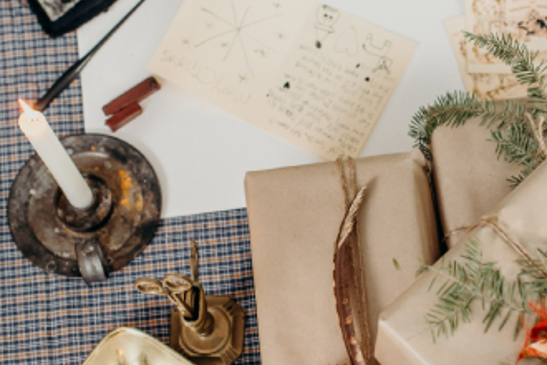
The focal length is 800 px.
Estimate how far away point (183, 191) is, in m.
0.748
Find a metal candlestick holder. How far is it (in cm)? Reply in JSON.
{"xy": [93, 224], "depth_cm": 71.5}
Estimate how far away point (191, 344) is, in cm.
68.9
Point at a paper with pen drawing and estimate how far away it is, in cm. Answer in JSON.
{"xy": [282, 58], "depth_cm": 77.2}
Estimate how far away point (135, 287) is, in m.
0.708
